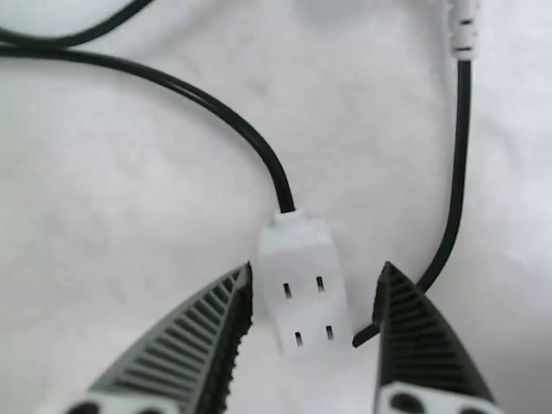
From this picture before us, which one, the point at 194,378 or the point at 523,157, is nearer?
the point at 194,378

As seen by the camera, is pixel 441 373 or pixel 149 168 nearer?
pixel 441 373

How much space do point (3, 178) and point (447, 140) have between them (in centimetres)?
17.1

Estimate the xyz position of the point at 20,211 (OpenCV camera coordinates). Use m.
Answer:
(-0.105, 0.002, 0.160)

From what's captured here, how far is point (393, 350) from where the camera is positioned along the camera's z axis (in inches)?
3.55

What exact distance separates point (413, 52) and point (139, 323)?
0.159 meters

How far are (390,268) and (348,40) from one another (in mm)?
76

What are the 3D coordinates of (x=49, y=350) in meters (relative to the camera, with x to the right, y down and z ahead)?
(-0.109, 0.069, 0.187)

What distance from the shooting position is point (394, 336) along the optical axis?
9.4 centimetres

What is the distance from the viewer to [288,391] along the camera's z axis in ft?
0.635

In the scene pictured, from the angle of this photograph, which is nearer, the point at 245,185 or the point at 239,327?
the point at 239,327

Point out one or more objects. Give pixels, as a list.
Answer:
- white four-slot socket block (303,290)

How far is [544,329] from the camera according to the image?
0.576 feet

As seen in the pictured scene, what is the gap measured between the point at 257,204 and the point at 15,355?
5.67 inches

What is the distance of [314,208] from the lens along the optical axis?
154mm

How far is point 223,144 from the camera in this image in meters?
0.145

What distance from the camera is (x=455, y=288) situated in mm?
167

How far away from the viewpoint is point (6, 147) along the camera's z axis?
0.489ft
